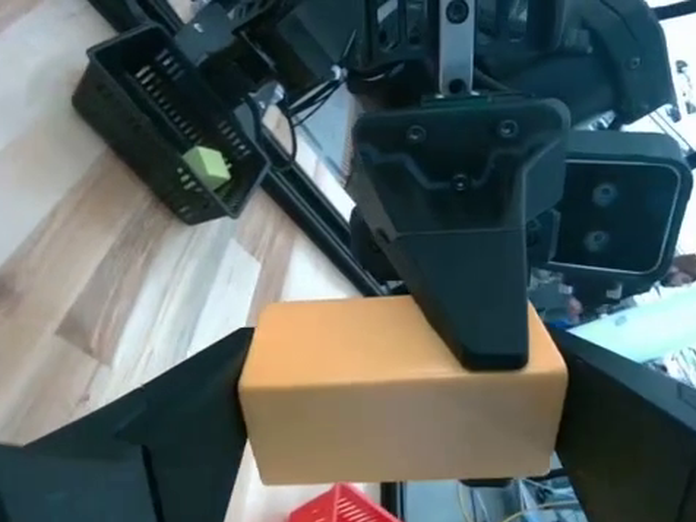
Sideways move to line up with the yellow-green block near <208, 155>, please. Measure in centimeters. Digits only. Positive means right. -13
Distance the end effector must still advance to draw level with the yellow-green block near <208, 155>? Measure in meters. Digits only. 0.33
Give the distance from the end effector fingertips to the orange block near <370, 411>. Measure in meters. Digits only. 0.02
